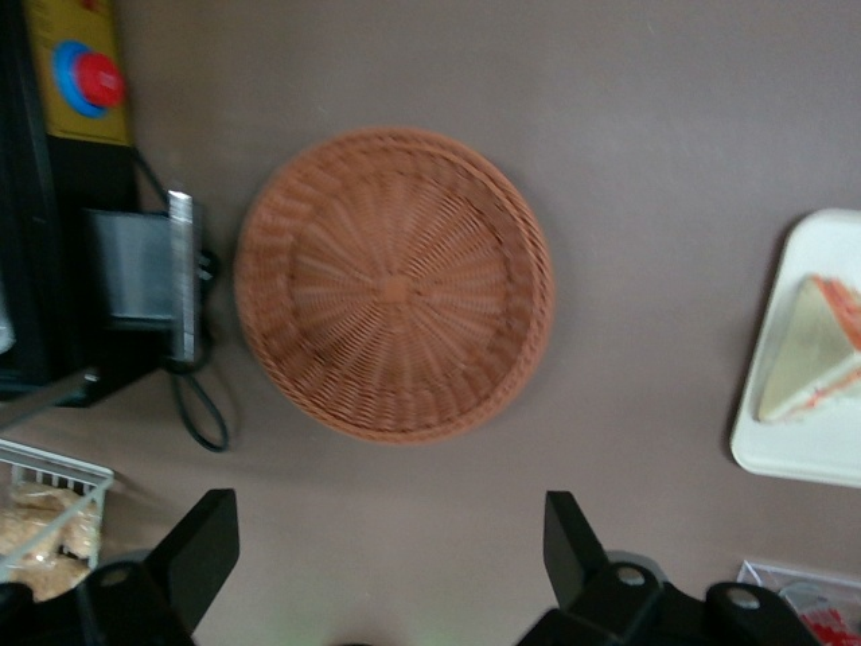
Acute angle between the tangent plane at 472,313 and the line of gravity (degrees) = 87
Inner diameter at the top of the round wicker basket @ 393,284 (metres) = 0.273
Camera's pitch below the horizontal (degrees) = 74
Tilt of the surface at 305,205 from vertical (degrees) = 37
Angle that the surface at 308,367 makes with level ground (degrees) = 54
